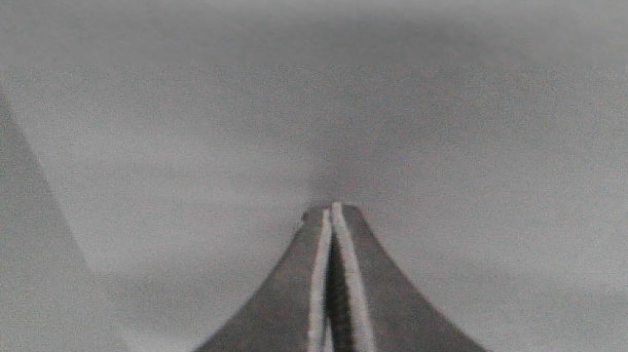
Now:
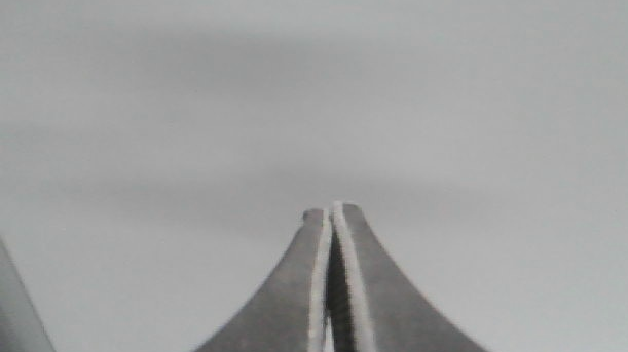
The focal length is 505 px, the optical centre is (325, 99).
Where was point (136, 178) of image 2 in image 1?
hidden
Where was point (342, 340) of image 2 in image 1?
on the gripper
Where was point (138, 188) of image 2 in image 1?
hidden
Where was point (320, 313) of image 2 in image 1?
on the gripper
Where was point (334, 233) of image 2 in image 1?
on the gripper
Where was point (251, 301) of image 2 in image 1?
on the gripper
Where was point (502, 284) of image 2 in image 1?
out of view
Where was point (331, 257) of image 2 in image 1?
on the gripper
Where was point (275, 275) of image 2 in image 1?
on the gripper
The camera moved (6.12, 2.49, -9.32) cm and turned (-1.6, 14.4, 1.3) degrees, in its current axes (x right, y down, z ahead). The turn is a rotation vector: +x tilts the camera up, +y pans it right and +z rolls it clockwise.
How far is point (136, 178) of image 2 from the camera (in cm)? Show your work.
In image 1: hidden, so can't triangulate
Estimated depth ≈ 28.0 cm
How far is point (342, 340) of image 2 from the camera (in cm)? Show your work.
In image 1: it moves with the camera, so can't triangulate
Estimated depth ≈ 9.3 cm
